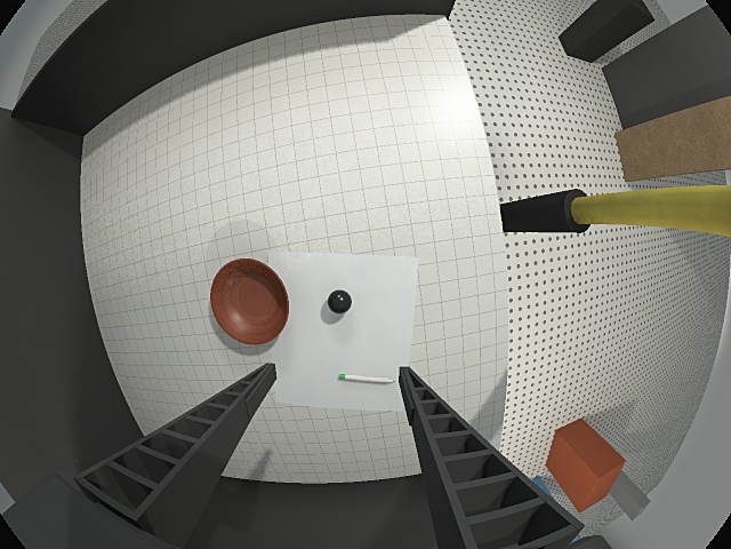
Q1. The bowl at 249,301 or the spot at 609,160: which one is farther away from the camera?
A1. the spot at 609,160

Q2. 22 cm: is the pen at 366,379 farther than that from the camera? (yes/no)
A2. yes

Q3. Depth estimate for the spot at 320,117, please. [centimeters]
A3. 41.7 cm

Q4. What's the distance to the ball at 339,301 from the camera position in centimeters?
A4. 42.1 cm

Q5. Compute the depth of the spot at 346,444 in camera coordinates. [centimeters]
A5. 50.6 cm

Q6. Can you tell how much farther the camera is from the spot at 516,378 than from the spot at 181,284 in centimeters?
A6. 69.3 cm

